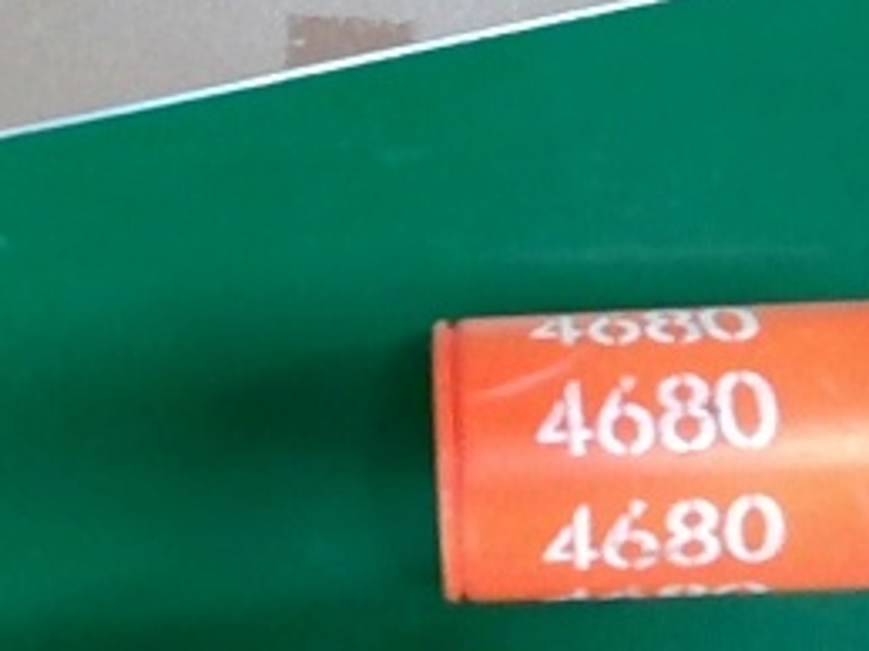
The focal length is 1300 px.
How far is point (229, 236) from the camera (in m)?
0.227
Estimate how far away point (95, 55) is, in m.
0.296
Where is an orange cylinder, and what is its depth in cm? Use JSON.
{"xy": [783, 444], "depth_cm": 17.9}
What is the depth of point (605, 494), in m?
0.180
